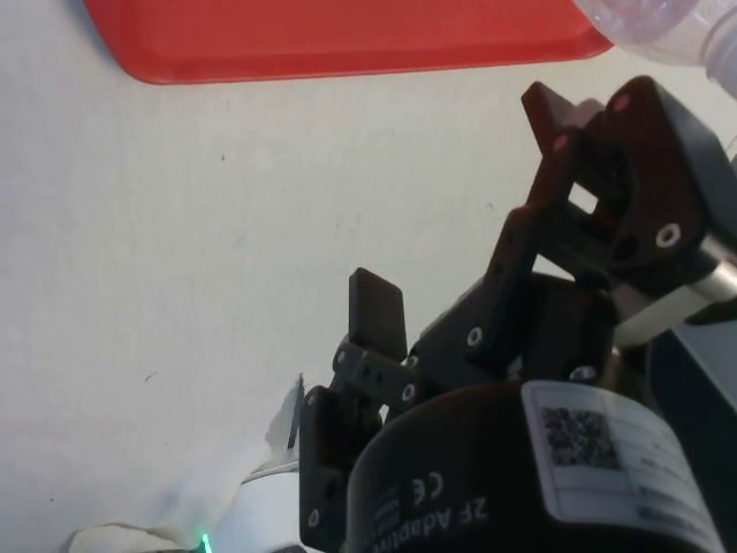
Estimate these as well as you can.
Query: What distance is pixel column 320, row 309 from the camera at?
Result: About 64.7 cm from the camera.
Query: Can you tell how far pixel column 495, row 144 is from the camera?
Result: It's about 56.7 cm away.
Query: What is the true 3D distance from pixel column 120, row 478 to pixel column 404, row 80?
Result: The distance is about 51.5 cm.
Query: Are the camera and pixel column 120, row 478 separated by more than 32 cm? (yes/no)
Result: yes
